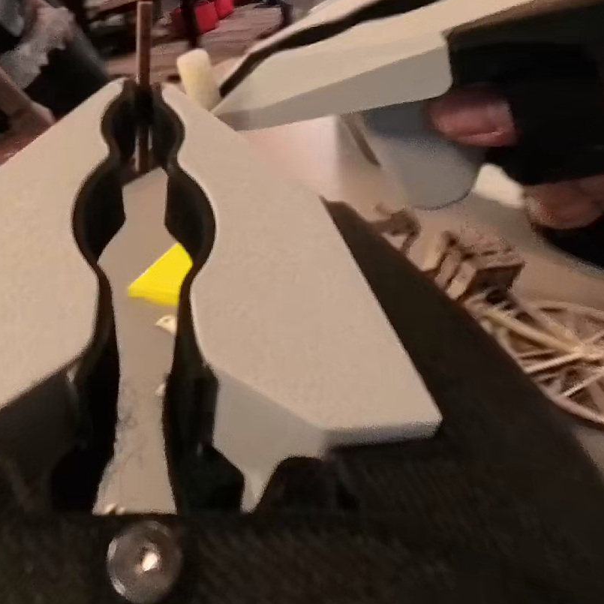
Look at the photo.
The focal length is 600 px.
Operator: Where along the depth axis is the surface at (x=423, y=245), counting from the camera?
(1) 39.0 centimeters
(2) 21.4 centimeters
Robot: 1
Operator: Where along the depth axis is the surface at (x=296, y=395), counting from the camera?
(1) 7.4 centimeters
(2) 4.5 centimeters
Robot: 1
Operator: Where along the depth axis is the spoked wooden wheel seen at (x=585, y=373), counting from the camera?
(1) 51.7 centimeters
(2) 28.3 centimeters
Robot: 2
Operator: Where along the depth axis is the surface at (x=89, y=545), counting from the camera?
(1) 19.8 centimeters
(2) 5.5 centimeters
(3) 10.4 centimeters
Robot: 2
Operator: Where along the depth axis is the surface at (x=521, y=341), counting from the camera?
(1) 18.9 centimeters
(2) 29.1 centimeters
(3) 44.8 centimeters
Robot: 2
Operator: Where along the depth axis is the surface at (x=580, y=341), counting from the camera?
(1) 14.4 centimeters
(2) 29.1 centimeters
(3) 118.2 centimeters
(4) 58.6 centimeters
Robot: 2
